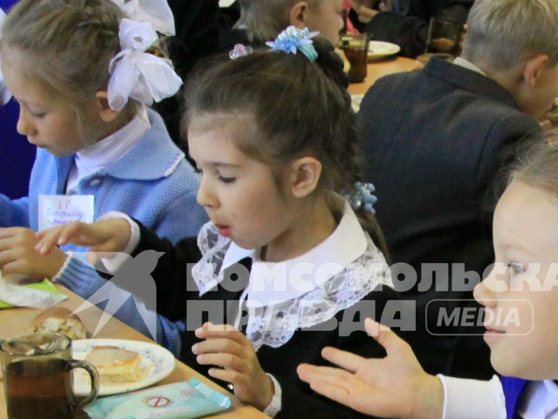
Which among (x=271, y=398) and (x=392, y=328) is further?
(x=392, y=328)

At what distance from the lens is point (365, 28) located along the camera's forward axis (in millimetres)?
5389

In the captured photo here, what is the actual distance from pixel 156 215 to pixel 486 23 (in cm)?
105

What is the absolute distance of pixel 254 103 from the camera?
2.15m

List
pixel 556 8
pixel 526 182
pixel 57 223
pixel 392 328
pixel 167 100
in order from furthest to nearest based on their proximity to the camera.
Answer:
pixel 167 100 → pixel 556 8 → pixel 57 223 → pixel 392 328 → pixel 526 182

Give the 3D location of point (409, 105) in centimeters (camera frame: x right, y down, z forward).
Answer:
(33, -26, 289)

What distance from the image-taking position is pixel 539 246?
1.45 meters

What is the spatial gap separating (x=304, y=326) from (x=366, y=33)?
11.1 feet

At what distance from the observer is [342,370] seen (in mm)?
1715

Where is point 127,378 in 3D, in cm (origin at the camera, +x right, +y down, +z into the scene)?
(-23, 26, 172)

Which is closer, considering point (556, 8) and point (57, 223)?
point (57, 223)

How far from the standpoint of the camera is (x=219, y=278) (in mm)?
2297

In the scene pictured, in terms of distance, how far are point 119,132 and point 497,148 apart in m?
0.87

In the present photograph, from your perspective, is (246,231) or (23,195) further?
(23,195)

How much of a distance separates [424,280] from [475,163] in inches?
13.5

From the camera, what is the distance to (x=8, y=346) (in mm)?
1542

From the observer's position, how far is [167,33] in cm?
266

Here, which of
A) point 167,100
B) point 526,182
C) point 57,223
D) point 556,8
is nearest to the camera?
point 526,182

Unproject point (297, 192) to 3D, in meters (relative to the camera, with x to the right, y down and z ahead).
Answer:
(0.04, -0.03, 2.14)

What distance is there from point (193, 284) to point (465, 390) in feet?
3.00

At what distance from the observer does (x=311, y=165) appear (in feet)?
7.01

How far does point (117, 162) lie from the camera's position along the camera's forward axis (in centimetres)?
260

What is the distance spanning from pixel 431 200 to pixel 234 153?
0.79m
